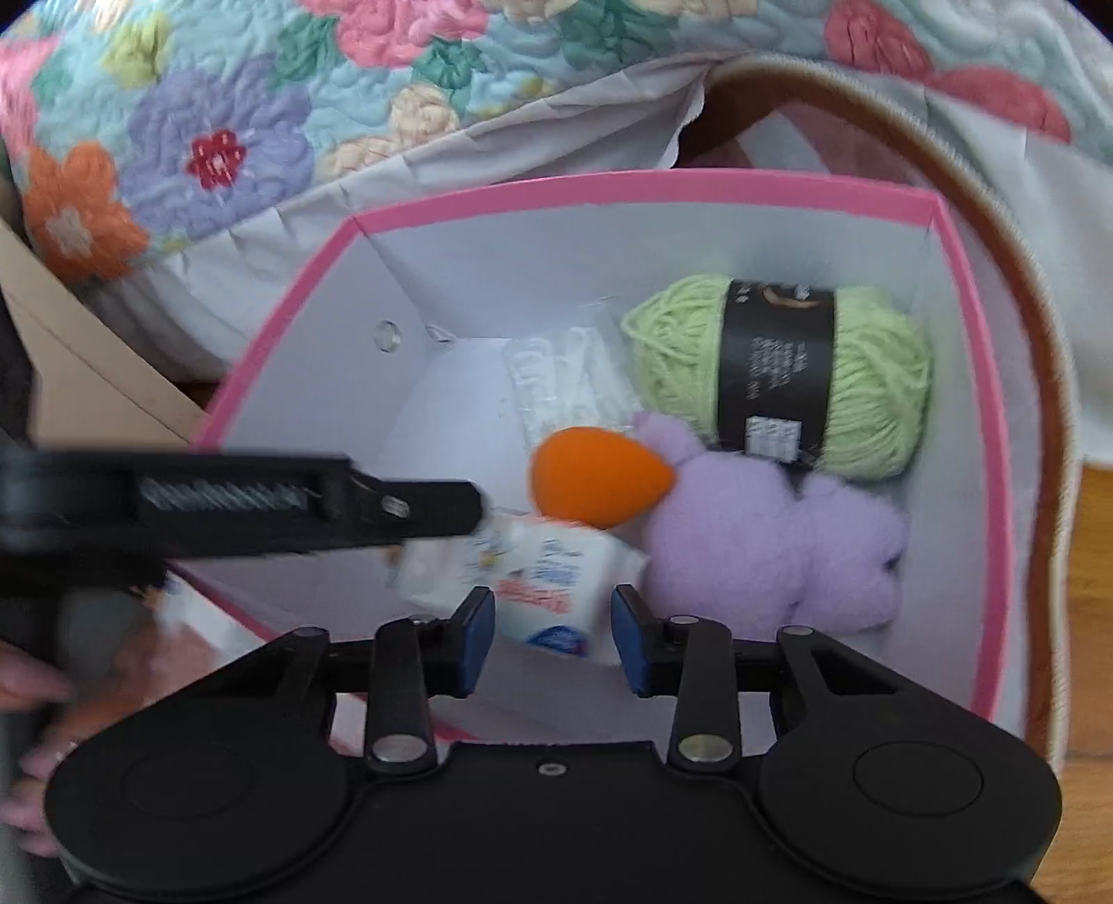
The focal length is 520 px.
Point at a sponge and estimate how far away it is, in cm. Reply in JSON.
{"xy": [589, 475], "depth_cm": 18.6}
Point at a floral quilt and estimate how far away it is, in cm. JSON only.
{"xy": [249, 124], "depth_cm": 23.8}
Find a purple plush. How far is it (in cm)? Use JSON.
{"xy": [755, 557], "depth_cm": 16.8}
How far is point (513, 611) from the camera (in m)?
0.141
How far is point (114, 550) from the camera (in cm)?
7.2
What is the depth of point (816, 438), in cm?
16.8
